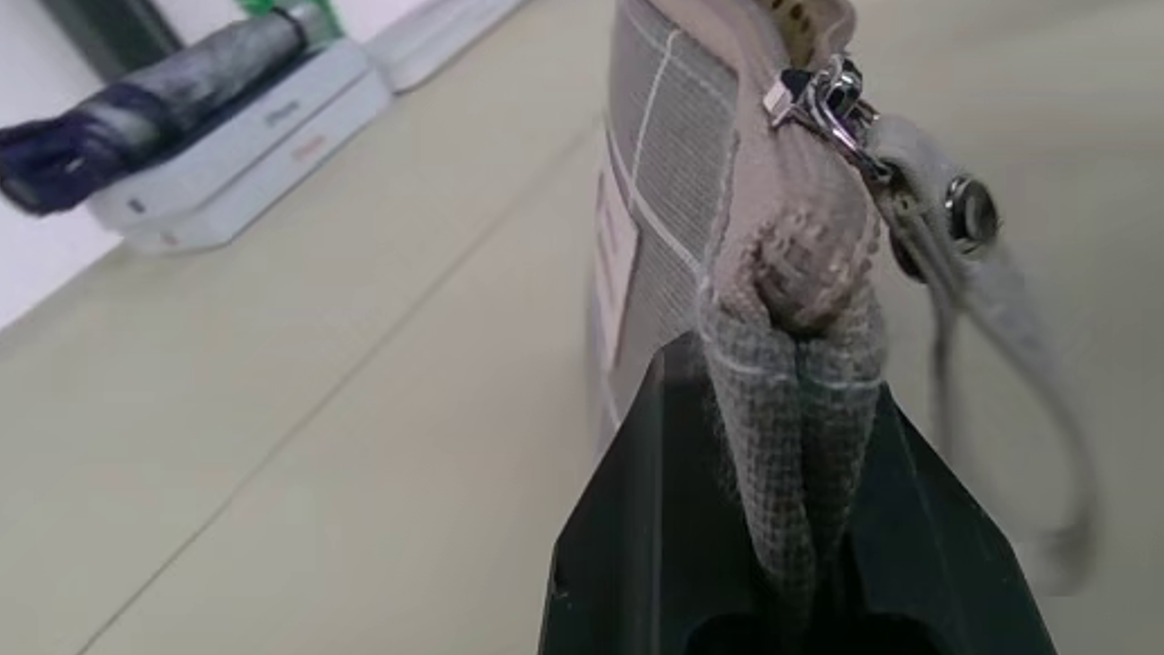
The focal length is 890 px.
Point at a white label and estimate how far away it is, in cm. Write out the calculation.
Position in the image: (615, 237)
Endpoints: (616, 178), (616, 359)
Span in the image = 359 - 178 = 181 px
True span ≈ 3.3 cm
Depth = focal length × true span / span in the image = 890 × 3.3 / 181 = 16.2 cm
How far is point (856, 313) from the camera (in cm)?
6.4
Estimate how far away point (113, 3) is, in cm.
86.0
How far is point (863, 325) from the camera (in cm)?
6.4
